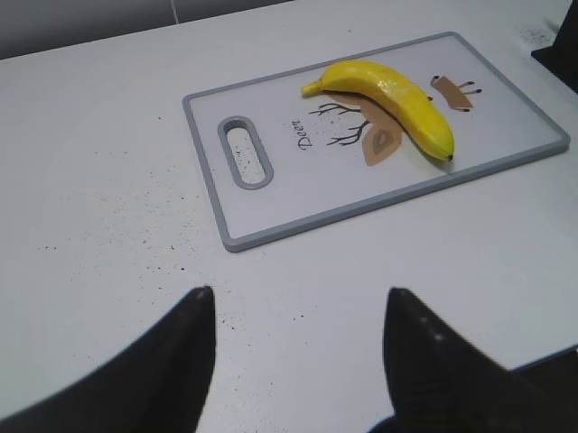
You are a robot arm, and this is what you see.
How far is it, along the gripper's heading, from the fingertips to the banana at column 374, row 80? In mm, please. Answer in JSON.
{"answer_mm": 394}

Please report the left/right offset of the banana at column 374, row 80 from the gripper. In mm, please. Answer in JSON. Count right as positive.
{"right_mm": 84}

